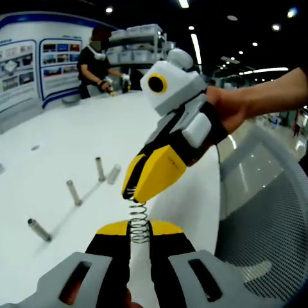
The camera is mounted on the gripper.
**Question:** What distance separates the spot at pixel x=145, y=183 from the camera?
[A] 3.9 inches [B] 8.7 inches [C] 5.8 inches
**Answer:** A

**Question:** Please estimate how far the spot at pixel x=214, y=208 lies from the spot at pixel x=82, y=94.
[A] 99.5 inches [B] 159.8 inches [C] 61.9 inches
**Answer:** C

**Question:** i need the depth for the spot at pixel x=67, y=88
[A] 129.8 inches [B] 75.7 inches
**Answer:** B

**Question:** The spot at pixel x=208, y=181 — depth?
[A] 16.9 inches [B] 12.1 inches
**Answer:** B

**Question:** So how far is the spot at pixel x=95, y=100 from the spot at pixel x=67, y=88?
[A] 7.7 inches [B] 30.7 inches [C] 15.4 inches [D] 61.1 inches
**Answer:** D

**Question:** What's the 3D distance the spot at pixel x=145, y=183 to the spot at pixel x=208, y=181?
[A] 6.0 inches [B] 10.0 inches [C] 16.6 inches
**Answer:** B

